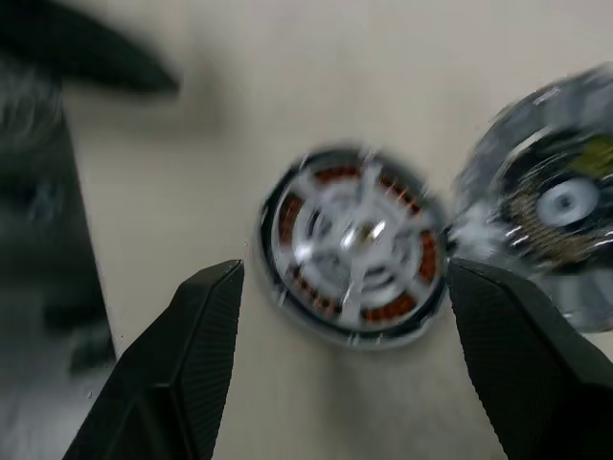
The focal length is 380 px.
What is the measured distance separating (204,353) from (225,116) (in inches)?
6.67

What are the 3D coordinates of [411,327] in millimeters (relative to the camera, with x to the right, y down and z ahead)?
(48, 43, 170)

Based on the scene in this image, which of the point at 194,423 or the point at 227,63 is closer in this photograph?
the point at 194,423

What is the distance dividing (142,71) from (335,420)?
0.177 meters

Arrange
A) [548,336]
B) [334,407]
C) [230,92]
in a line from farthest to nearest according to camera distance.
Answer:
[230,92] > [334,407] > [548,336]

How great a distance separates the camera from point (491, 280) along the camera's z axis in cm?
7.9

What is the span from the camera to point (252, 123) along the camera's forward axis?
0.702 ft

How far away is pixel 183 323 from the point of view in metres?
0.066

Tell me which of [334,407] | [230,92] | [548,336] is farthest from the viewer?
[230,92]

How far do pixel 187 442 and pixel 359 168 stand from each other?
0.156 m

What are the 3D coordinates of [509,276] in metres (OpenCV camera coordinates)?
(0.043, 0.010, 0.080)

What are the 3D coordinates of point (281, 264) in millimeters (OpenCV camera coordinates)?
(-10, 15, 171)

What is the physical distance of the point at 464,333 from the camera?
0.092 m

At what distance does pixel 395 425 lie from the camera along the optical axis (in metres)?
0.169

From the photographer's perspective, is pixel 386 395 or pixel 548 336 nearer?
pixel 548 336

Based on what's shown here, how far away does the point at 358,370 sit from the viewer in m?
0.175

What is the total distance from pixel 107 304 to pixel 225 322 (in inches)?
4.25

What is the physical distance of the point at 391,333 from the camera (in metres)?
0.170

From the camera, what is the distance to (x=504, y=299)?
0.073 metres

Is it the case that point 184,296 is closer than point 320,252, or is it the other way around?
point 184,296

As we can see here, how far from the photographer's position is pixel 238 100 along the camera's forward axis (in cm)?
21.8

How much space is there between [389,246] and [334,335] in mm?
49

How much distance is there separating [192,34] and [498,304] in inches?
9.08
